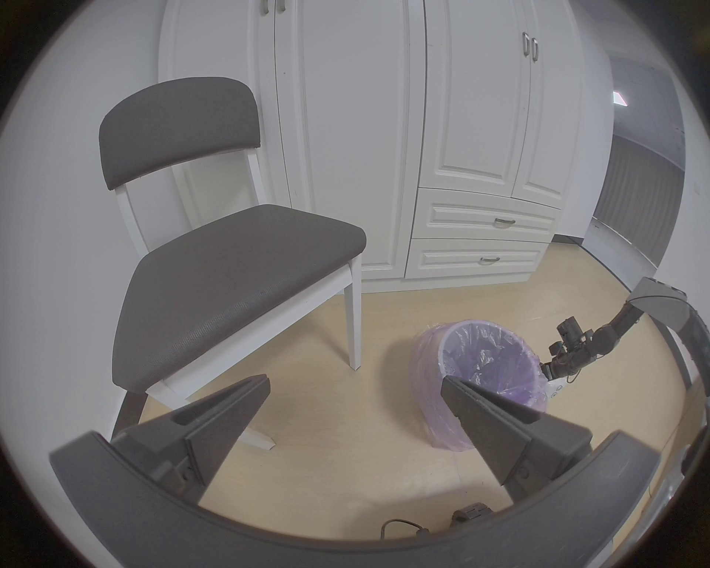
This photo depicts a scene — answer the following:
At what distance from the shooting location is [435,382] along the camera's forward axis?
1.031 ft

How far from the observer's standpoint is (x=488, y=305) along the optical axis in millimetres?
756

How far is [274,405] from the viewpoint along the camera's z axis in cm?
47.3

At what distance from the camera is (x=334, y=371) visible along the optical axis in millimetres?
559

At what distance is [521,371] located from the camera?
0.998 ft

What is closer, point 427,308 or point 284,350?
point 284,350

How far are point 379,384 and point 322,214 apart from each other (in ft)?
1.807

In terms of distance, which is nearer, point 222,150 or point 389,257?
point 222,150

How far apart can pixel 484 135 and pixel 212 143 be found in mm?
761

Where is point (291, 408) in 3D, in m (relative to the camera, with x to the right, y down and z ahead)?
(-0.178, 0.346, 0.469)

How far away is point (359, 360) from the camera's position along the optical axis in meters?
0.536

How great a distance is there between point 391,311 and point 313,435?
0.512 meters

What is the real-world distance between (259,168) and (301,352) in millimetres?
595

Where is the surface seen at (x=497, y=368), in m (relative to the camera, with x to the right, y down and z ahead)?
(0.329, 0.191, 0.357)

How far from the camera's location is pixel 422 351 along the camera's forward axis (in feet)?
1.291

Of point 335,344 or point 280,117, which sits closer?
point 280,117

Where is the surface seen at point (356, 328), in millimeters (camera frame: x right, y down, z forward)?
(4, 99, 432)

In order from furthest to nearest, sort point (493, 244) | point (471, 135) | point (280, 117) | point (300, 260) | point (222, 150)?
point (493, 244) → point (471, 135) → point (280, 117) → point (222, 150) → point (300, 260)

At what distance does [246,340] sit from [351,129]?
552 mm

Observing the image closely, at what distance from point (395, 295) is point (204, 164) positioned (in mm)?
853

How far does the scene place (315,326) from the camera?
0.702 meters

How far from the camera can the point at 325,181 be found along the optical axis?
1.719ft

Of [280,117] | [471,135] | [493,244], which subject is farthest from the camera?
[493,244]
